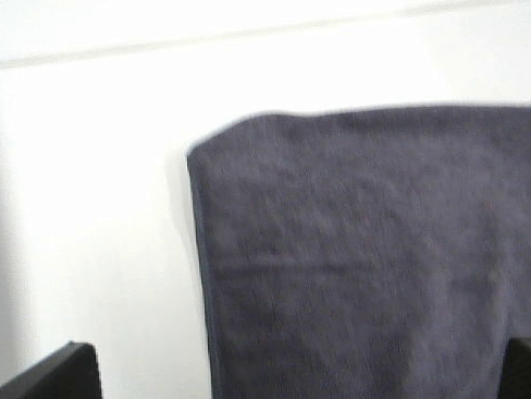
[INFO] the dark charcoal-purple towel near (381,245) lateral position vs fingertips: 2.1 in right
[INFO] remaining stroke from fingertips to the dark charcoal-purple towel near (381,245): 8.2 in
